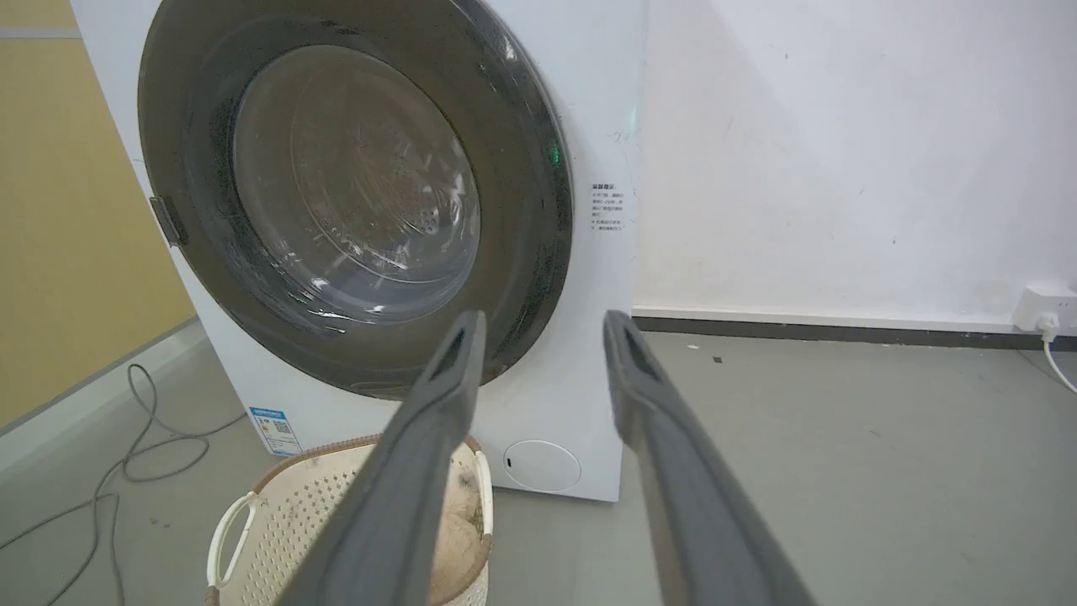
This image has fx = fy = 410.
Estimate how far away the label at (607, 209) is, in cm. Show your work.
Actual size ≈ 4.7 cm
Edges: (607, 183), (607, 231)
Size in the image = 231 − 183 = 48 px
Depth = focal length × actual size ÷ size in the image = 410 × 4.7 ÷ 48 = 40.1 cm
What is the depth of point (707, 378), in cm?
90.4
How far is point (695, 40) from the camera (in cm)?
76.7
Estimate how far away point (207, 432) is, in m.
0.848
